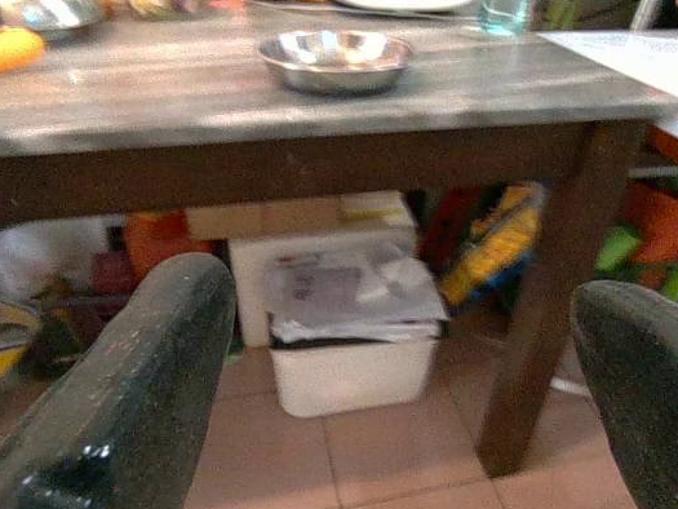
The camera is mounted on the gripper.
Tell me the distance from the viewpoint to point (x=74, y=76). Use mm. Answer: 524 mm
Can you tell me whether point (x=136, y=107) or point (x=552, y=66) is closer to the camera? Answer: Point (x=136, y=107)
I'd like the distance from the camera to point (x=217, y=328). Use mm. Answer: 93 mm
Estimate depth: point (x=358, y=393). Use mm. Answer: 1037 mm
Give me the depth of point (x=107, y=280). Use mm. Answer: 1065 mm
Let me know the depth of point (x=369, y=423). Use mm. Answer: 1042 mm
